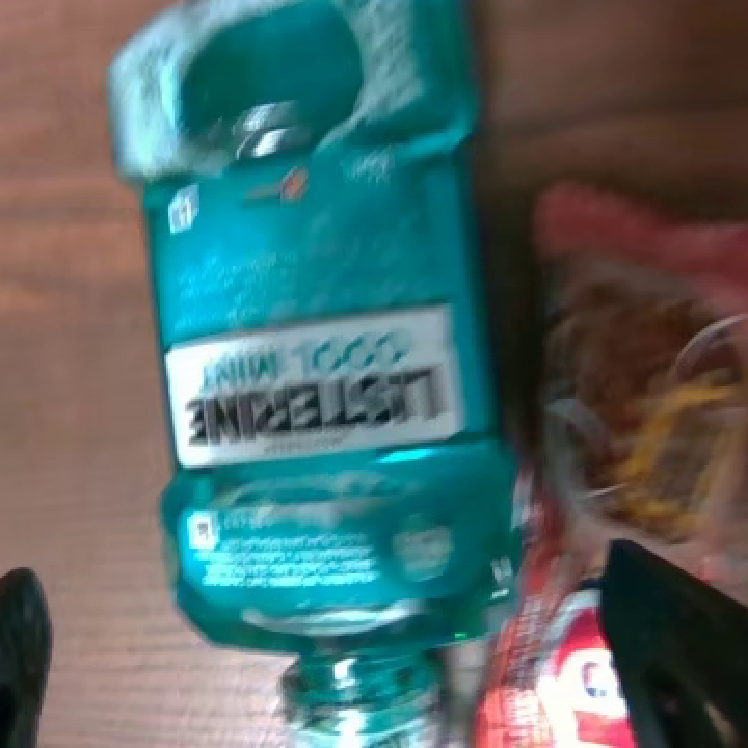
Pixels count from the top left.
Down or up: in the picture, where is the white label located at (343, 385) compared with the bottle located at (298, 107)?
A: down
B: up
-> A
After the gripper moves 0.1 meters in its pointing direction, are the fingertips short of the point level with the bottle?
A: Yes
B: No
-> B
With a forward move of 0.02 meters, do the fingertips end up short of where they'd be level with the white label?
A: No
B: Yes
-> B
